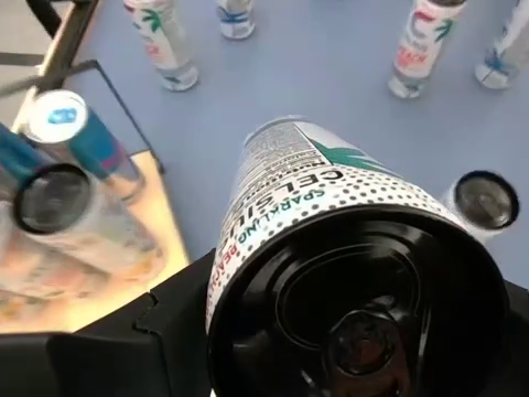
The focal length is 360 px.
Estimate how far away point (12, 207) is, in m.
0.24
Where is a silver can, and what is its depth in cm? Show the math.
Location: (481, 199)
Edges: (462, 176), (506, 227)
Apparent size = √((506 - 462)² + (227 - 176)²) = 67 px
True size ≈ 5.5 cm
Distance = focal length · true size / apparent size = 360 · 5.5 / 67 = 29.6 cm
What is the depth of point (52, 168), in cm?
26.2
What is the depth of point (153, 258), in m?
0.37
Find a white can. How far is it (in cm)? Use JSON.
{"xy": [162, 36], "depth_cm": 44.3}
